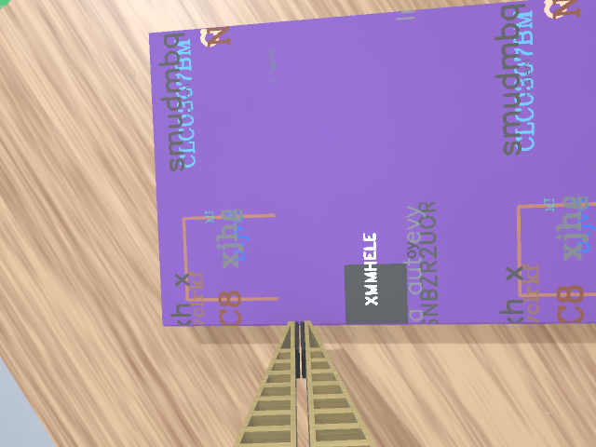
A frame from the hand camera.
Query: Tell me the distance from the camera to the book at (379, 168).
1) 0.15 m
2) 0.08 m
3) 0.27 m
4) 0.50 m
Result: 1)
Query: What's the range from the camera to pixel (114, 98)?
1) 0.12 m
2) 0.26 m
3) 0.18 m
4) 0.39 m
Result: 3)
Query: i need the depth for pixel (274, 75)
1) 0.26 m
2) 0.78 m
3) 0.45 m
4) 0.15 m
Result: 4)
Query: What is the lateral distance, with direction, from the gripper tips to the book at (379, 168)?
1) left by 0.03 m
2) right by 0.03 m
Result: 2)
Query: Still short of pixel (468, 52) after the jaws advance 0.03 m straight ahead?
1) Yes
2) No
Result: 1)
